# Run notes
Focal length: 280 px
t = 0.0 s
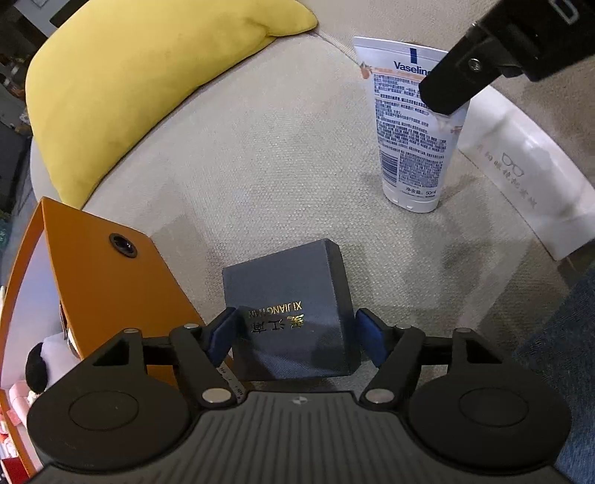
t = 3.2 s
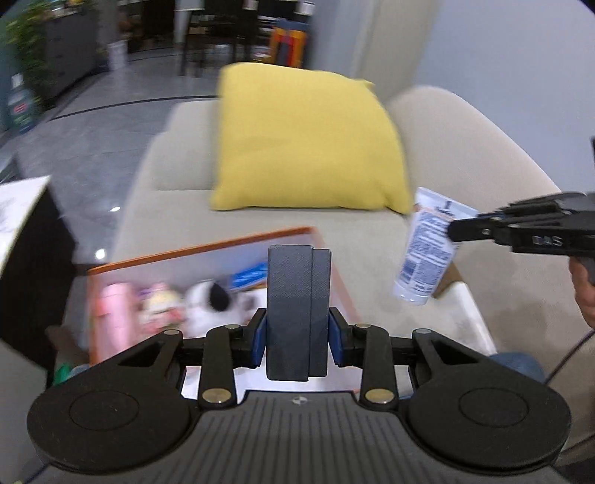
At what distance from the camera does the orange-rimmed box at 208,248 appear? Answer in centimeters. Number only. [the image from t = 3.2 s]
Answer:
30.2
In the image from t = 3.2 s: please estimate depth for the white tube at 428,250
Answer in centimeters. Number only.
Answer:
24.7
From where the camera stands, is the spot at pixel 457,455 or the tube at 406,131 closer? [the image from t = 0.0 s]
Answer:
spot at pixel 457,455
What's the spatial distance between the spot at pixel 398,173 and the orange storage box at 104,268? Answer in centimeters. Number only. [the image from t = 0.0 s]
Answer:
18.0
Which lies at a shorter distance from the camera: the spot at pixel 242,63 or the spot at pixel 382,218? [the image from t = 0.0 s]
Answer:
spot at pixel 382,218
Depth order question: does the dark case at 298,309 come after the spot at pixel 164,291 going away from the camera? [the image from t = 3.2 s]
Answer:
no
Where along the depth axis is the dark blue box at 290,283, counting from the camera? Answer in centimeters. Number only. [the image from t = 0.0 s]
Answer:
14.1
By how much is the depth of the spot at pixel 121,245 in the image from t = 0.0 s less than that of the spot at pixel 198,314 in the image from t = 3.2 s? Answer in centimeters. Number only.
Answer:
11.6
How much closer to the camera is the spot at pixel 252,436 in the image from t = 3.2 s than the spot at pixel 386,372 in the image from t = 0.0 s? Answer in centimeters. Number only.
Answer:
2.6
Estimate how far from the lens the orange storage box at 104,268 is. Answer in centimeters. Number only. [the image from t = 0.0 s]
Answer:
13.8
